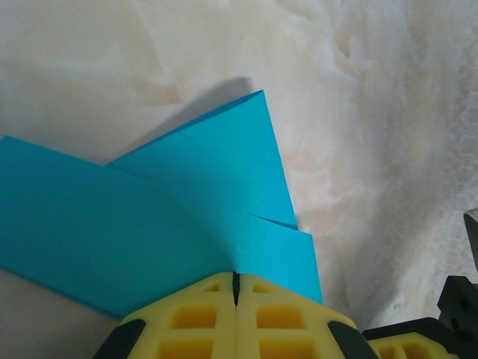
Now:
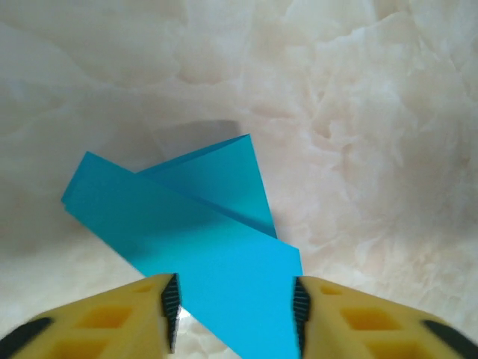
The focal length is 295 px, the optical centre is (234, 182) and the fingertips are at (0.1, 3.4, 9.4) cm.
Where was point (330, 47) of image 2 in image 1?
out of view
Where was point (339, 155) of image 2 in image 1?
[357, 82]
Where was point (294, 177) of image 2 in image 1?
[316, 105]
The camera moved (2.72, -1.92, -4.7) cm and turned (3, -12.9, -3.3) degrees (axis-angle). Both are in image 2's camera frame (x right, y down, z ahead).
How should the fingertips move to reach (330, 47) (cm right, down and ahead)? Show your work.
Match in image 1: out of view, so can't triangulate
Depth by eye ~ 15.3 cm
Right of the camera = (x - centre x) * depth / focal length = (330 - 234) * 15.3 / 295 = 5.0 cm
Down from the camera = (y - centre y) * depth / focal length = (47 - 182) * 15.3 / 295 = -7.0 cm
Offset = (right, down, depth) - fingertips = (5.0, -7.0, 15.3) - (0.1, 3.4, 9.4) = (4.9, -10.4, 5.9) cm
Is that point where the fingertips would close? no
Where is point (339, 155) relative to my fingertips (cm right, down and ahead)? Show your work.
Match in image 1: (357, 82)
Lens distortion: small
With the camera's turn undone = (357, 82) rotated by (-3, 12.9, 3.3) degrees = (448, 97)
Parallax in x = 448 - 339 = 109 px
Pixels from centre = 448 - 234 = 214 px
Depth = (focal length * move right - pixels from centre * move ahead) / parallax = (295 * 2.72 - 214 * (-4.7)) / 109 = (802.4 - (-1005.8)) / 109 = 1808.2 / 109 = 16.6 cm
Right of the camera = (x - centre x) * depth / focal length = (339 - 234) * 16.6 / 295 = 5.9 cm
Down from the camera = (y - centre y) * depth / focal length = (155 - 182) * 16.6 / 295 = -1.5 cm
Offset = (right, down, depth) - fingertips = (5.9, -1.5, 16.6) - (0.1, 3.4, 9.4) = (5.8, -4.9, 7.2) cm
Is that point where the fingertips would close? no
